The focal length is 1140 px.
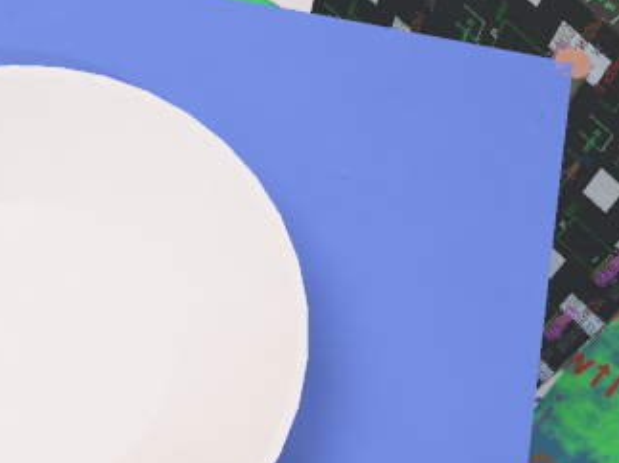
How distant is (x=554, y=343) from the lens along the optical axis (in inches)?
23.46

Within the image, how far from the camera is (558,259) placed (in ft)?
1.801

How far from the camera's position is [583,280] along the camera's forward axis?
0.544 meters

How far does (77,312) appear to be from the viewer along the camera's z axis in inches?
12.93

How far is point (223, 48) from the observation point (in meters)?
0.380

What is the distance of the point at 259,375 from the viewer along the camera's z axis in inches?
12.32
